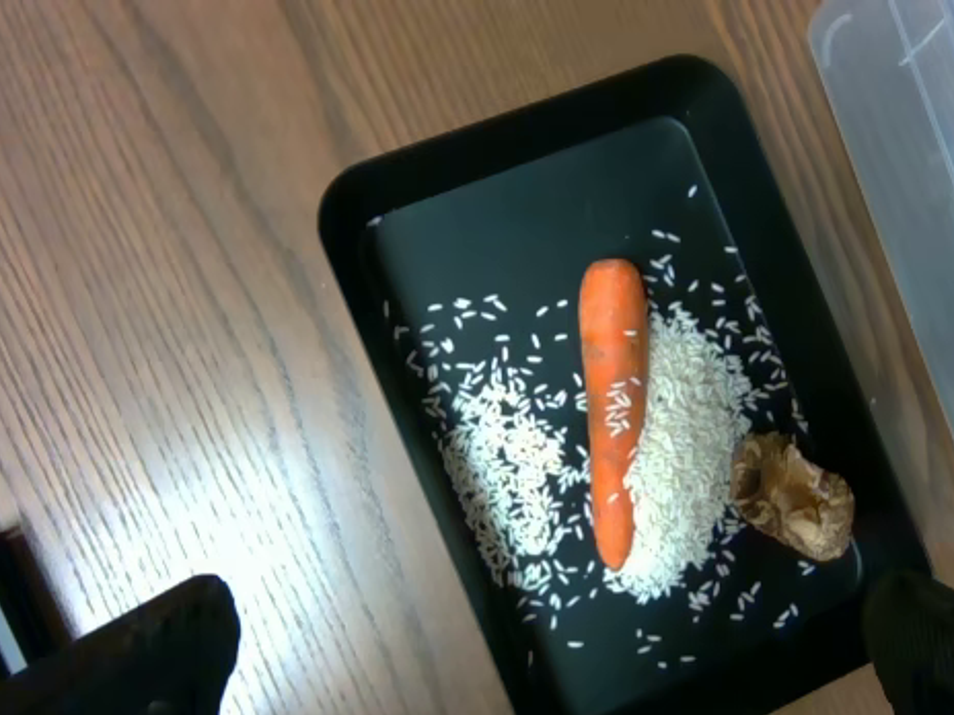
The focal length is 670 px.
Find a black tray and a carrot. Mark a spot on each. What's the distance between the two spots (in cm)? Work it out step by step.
Black tray: pixel (473, 216), depth ≈ 30.8 cm
Carrot: pixel (615, 317), depth ≈ 29.0 cm
Gap across the image ≈ 8.0 cm
Depth gap = 30.8 - 29.0 = 1.8 cm
Total distance = sqrt(gap across the image^2 + depth gap^2) = sqrt(8.0^2 + 1.8^2) = 8.2 cm
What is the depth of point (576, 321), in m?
0.31
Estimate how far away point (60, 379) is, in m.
0.28
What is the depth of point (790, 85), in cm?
33.5
